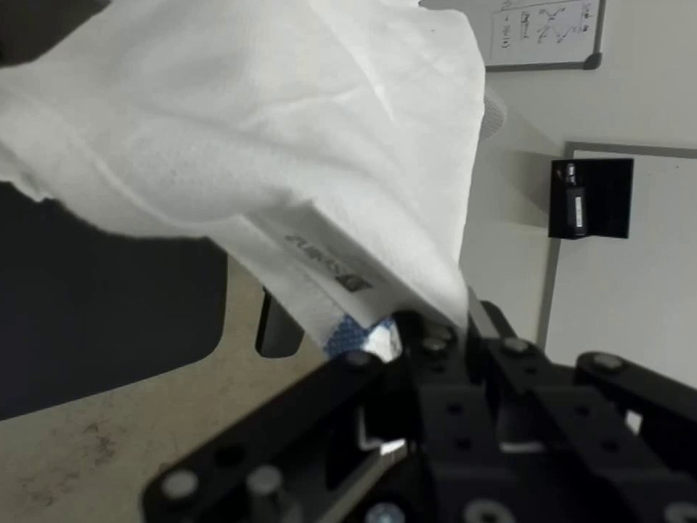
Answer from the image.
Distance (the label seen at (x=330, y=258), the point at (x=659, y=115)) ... 145.7 centimetres.
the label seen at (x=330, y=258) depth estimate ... 14.2 centimetres.
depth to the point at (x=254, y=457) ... 8.9 centimetres.
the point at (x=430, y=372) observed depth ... 11.8 centimetres.
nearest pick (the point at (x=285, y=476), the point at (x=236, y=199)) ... The point at (x=285, y=476).
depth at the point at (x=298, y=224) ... 13.4 centimetres.
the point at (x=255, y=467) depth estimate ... 8.7 centimetres.
